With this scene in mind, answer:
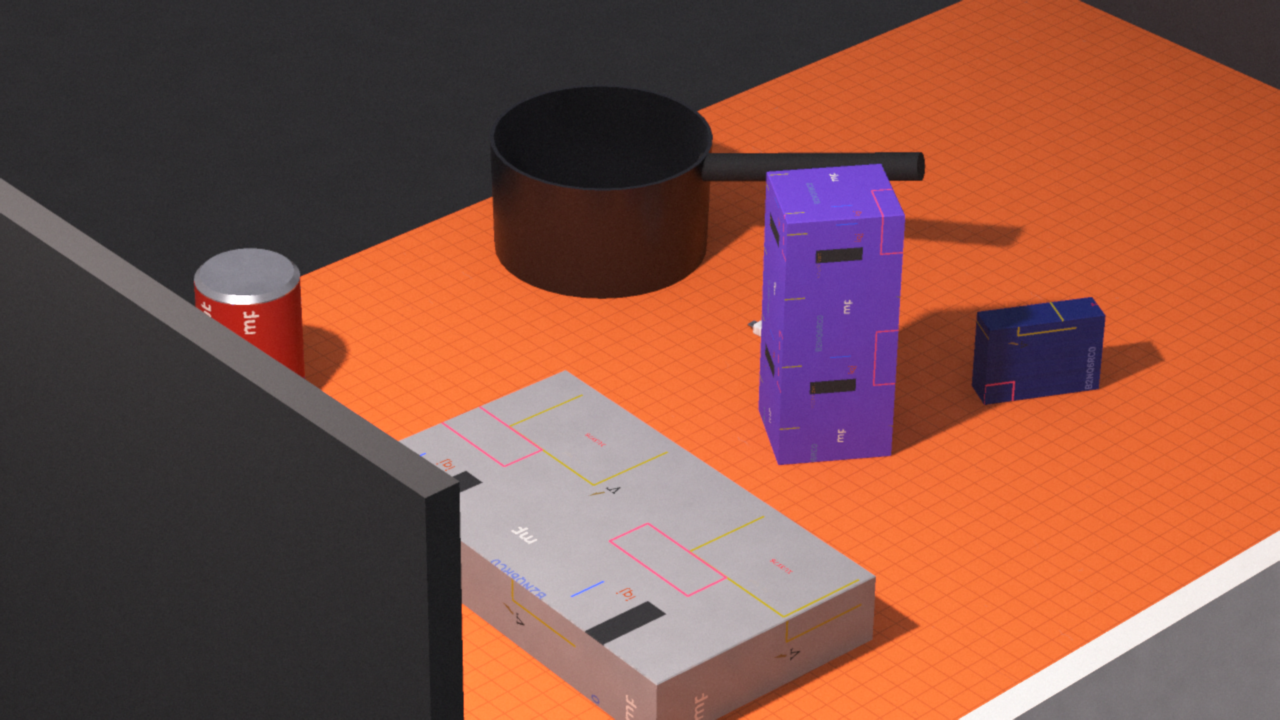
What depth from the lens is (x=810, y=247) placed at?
2342mm

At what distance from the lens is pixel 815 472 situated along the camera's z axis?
2426mm

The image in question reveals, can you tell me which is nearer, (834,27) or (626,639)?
(626,639)

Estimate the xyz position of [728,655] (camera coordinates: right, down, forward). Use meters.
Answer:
(0.055, 0.184, 2.166)

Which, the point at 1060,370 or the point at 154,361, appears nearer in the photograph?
the point at 154,361

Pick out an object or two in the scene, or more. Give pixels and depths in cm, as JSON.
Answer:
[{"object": "pot", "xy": [625, 221], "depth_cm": 258.8}]

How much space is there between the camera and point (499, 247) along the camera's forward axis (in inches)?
104.74

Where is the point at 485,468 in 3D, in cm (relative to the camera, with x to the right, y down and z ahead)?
(-10.4, 7.3, 233.2)

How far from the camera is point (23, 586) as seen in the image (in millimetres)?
1903

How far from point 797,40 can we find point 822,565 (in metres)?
2.50

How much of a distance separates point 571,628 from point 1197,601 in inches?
15.54

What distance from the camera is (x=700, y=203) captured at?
2.63 m

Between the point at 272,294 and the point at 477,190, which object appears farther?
the point at 477,190

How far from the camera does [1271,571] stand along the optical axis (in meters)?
2.11

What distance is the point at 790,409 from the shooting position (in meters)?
2.41

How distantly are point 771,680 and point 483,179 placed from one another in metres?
2.19

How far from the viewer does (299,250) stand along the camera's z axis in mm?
4181

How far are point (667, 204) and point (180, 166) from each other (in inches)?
73.31
